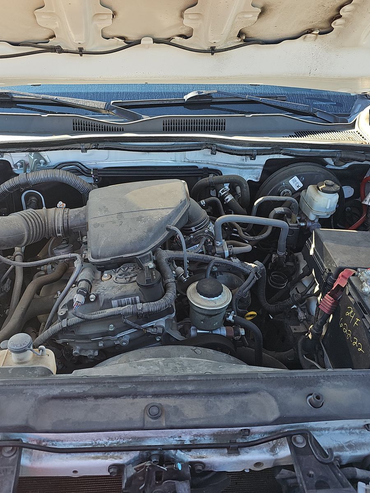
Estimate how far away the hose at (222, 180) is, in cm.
114.0
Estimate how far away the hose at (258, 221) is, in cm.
107.5
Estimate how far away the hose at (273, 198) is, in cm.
113.0
